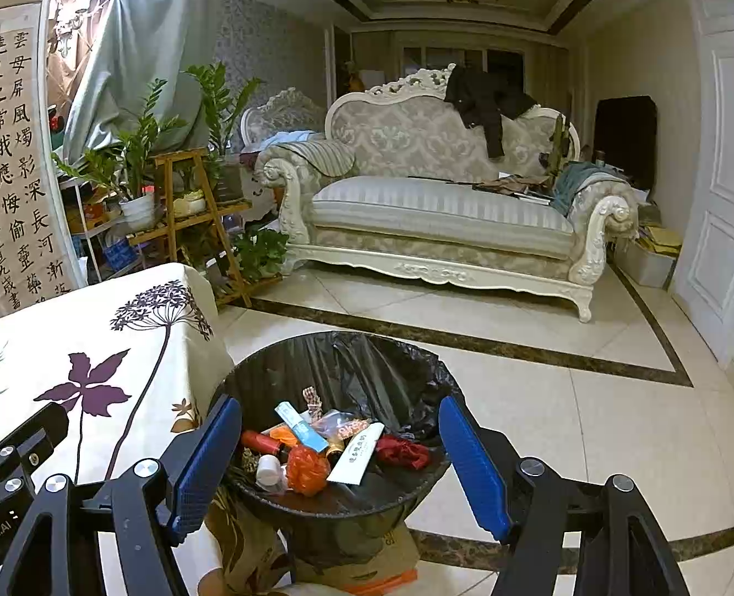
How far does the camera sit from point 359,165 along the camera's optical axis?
6.685ft

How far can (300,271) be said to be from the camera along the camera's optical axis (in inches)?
72.60

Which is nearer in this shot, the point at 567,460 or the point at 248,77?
the point at 567,460

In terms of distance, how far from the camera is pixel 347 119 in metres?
2.01

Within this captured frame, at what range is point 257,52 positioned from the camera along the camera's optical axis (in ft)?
8.85

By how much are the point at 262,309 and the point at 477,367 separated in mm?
975

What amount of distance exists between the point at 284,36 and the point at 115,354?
4.20 meters

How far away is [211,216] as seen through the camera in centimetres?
126.4

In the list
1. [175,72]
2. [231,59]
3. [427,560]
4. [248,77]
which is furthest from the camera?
[248,77]

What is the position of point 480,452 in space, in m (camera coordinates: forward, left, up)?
(0.082, -0.031, -0.041)

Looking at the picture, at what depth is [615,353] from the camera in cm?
123.4

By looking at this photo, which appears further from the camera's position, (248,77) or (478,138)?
(248,77)

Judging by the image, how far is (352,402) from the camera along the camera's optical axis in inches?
15.89

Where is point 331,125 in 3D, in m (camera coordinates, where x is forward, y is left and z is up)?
(2.114, 0.226, 1.190)

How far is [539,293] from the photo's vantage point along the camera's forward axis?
1.47 meters

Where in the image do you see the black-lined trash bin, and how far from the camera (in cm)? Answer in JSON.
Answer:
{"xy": [340, 361], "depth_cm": 44.1}

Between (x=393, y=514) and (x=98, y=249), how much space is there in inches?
62.23

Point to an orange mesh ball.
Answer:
[307, 468]

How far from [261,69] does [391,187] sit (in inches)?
101.13
